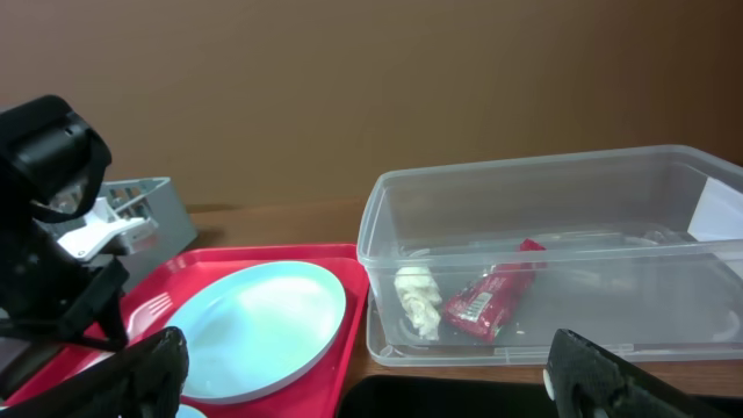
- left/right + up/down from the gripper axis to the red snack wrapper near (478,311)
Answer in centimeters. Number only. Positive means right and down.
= [+8.4, +12.1]
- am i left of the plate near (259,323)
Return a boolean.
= false
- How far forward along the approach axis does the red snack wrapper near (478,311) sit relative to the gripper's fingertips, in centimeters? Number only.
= 15.8
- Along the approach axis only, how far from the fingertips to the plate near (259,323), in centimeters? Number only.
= 22.8
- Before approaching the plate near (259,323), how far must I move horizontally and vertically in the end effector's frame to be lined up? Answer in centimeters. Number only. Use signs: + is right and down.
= [-11.2, +19.6]
